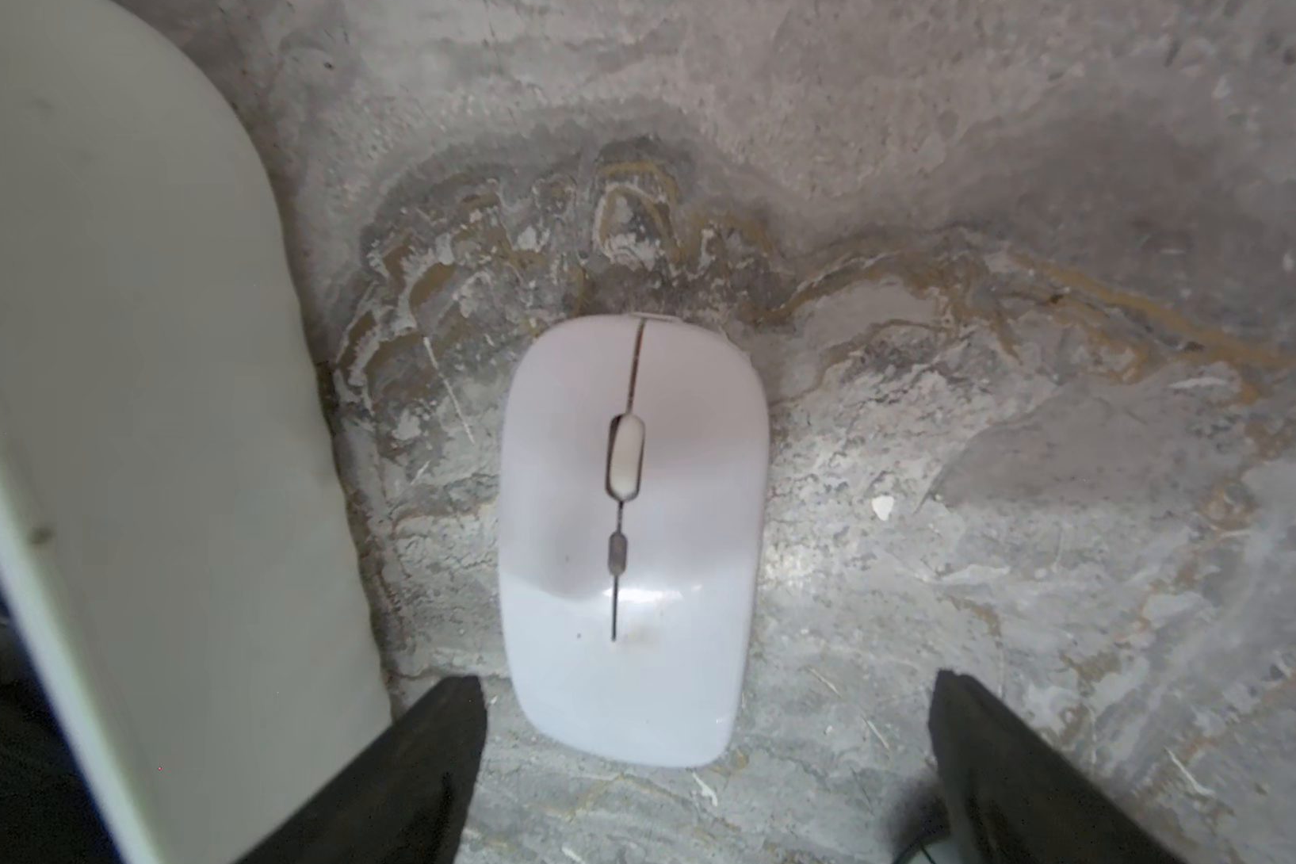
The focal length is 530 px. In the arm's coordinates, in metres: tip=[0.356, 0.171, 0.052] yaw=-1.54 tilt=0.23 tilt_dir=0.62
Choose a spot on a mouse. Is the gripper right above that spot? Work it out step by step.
Mouse: pixel (633, 437)
Spot straight below the gripper: (726, 634)
Gap right in the picture ~ -0.019 m
Gap up in the picture ~ 0.040 m
Picture right, in the arm's axes = (cos(yaw), sin(yaw)) = (cos(-1.54), sin(-1.54)) = (0.031, -1.000)
Picture up, in the arm's axes = (-sin(yaw), cos(yaw)) = (1.000, 0.031)
Move = gap right * picture right + gap up * picture up = -0.019 * (0.031, -1.000) + 0.040 * (1.000, 0.031) = (0.039, 0.020) m
New position = tip + move = (0.356, 0.171) + (0.039, 0.020) = (0.395, 0.191) m
Length of the move = sqrt(0.039**2 + 0.020**2) = 0.044 m
Lined up (within 0.02 m)? 0.044 >= 0.02, so no
